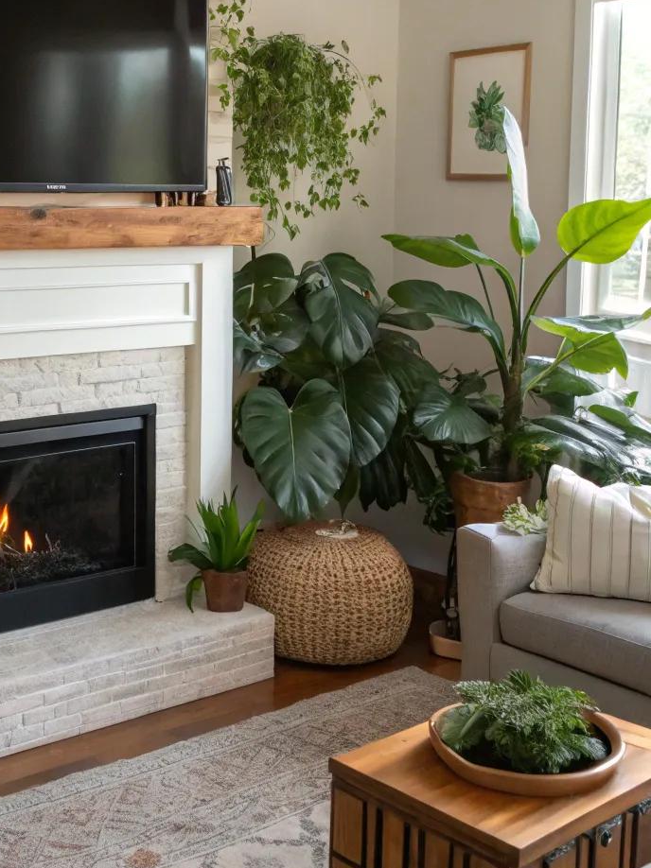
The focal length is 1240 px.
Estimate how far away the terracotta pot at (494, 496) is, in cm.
390.6
